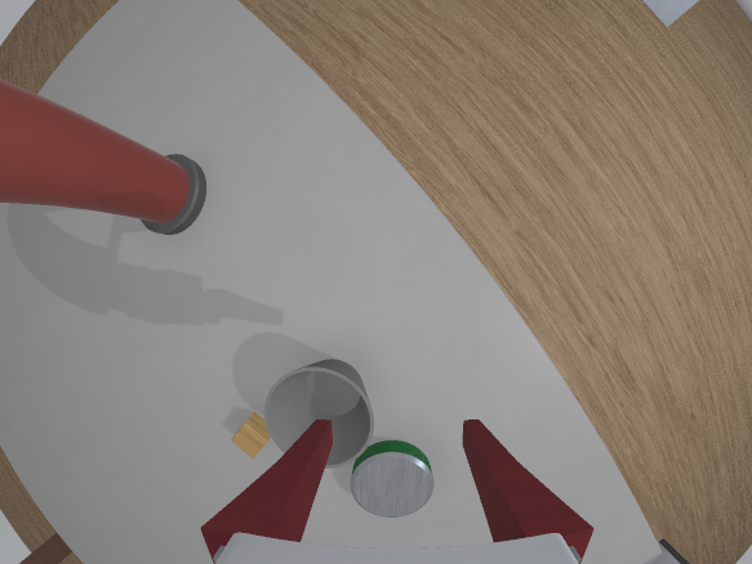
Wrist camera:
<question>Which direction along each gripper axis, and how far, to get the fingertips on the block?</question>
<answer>14.6 cm to the left, 8.8 cm down, 14.9 cm forward.</answer>
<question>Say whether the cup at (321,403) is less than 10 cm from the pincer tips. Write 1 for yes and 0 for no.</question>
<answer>0</answer>
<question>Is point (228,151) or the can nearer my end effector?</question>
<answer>The can.</answer>
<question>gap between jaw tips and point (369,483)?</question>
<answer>20.1 cm.</answer>
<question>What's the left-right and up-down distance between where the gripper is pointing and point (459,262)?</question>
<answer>6.1 cm to the right, 8.3 cm up.</answer>
